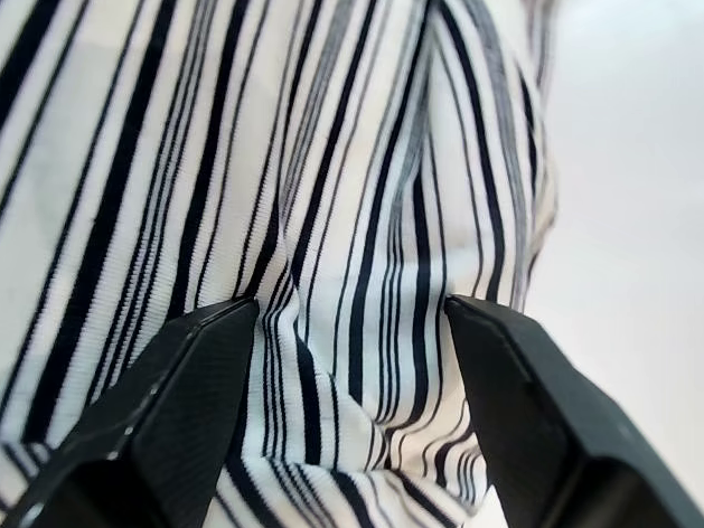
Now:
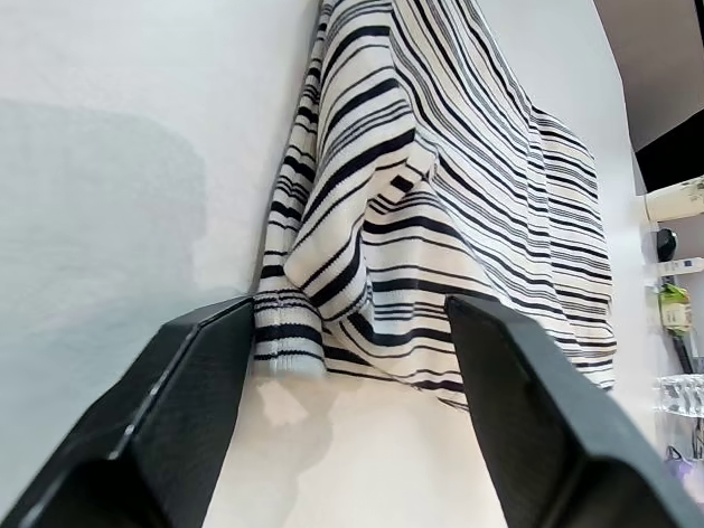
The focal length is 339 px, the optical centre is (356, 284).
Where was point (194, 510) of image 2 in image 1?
on the gripper
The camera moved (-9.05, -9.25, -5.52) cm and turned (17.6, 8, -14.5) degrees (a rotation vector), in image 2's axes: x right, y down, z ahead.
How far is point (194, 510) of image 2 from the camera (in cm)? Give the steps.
Same point in image 1: it moves with the camera, so can't triangulate
Depth by eye ≈ 6.7 cm
